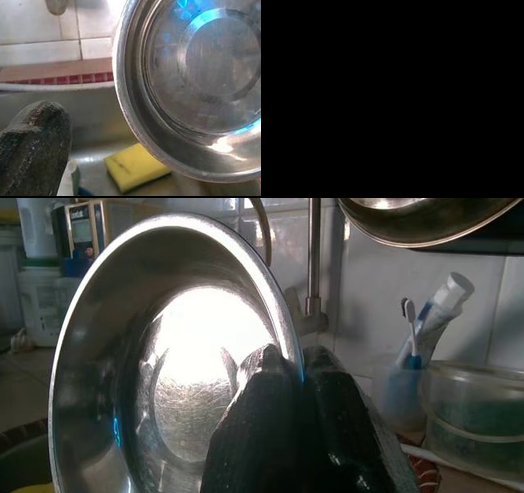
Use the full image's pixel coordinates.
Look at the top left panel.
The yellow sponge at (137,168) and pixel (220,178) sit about 13.0 in from each other.
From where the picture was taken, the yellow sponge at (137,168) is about 20.3 in away.
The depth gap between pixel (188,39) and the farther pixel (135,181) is 12.0 in.
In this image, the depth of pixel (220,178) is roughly 7.7 in.
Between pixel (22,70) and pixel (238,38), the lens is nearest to pixel (238,38).
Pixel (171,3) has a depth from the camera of 7.4 in.
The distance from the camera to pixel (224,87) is 8.2 in.
